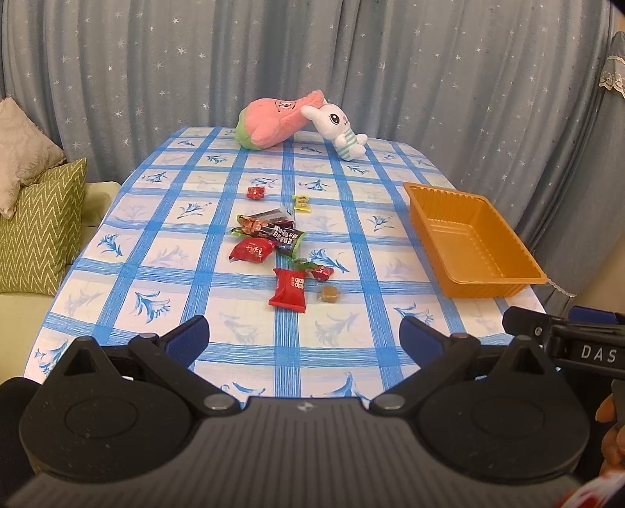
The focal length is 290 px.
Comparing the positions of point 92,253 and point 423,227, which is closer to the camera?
point 92,253

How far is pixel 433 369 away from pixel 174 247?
0.42 meters

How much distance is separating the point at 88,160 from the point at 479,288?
4.401ft

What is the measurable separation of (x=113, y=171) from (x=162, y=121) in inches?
12.90

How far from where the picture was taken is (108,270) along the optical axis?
14.27 inches

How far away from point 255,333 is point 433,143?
0.99 metres

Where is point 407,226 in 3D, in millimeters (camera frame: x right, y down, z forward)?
(197, -40, 539)

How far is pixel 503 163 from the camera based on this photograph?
40.80 inches

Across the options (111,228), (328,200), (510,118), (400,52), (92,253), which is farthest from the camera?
(510,118)

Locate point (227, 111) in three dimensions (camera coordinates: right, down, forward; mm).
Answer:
(-259, -452, 876)

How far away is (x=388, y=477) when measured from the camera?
1.49 inches

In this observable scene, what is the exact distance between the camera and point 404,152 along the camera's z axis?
33.99 inches

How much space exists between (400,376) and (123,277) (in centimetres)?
38.8

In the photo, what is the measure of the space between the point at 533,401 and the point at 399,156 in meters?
0.87

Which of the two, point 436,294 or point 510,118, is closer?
point 436,294

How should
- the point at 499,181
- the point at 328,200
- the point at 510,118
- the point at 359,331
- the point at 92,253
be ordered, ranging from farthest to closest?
the point at 499,181, the point at 510,118, the point at 328,200, the point at 92,253, the point at 359,331

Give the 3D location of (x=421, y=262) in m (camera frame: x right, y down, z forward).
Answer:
(0.195, 0.025, 0.463)

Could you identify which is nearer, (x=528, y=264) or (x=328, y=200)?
(x=528, y=264)

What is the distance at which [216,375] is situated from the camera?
282 millimetres

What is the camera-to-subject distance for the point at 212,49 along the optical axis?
72.5 centimetres

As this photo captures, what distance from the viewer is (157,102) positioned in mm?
824

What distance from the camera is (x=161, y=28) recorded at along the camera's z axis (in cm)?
64.8

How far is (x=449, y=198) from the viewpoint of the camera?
549 mm
